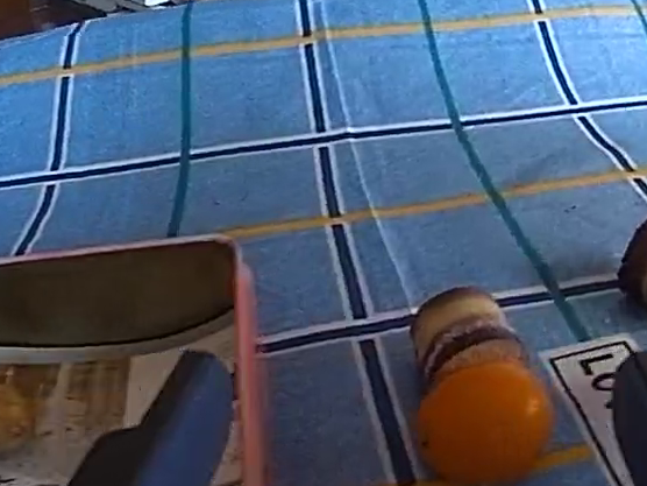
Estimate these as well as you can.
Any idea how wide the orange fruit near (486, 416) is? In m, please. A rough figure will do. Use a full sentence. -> Side to side, the width of the orange fruit near (486, 416) is about 0.04 metres.
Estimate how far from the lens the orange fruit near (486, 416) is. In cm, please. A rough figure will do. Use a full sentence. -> The orange fruit near (486, 416) sits 19 centimetres from the camera.
